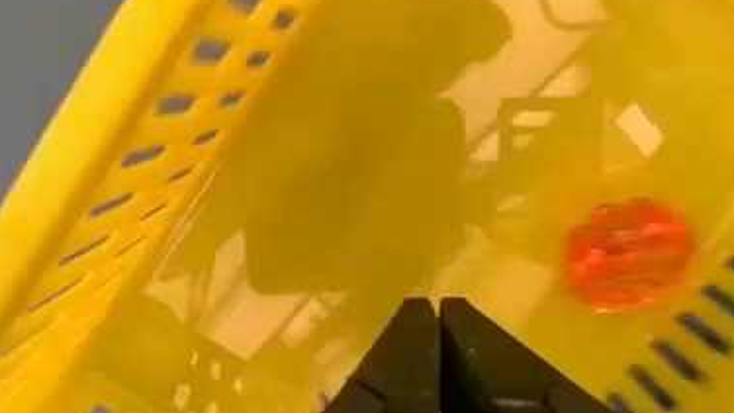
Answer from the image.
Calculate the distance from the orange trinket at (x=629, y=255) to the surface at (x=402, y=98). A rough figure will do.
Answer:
Somewhere around 5 cm.
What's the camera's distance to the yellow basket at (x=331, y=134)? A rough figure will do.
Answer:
11 cm from the camera.
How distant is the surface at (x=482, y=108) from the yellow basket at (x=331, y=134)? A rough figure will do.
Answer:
Best guess: 3 cm.
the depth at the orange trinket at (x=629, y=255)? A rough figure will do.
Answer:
About 12 cm from the camera.
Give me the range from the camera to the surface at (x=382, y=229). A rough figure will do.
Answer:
It's 12 cm away.
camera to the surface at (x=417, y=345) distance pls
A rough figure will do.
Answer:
The surface at (x=417, y=345) sits about 8 cm away.
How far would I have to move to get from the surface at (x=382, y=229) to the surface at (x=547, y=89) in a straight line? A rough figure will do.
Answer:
That's roughly 4 cm.
